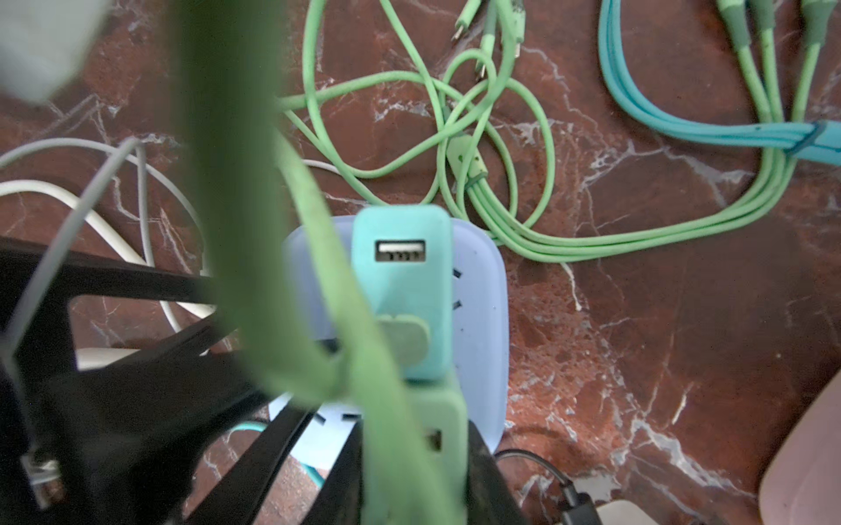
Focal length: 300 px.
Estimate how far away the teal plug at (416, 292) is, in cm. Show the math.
Actual size ~ 2.1 cm
Opposite edges: (364, 292), (452, 292)
Size in the image = 452 - 364 = 88 px
Depth = focal length * actual size / size in the image = 300 * 2.1 / 88 = 7.2 cm
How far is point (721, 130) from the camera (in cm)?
13.1
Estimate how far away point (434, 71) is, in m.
0.156
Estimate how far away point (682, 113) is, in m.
0.143
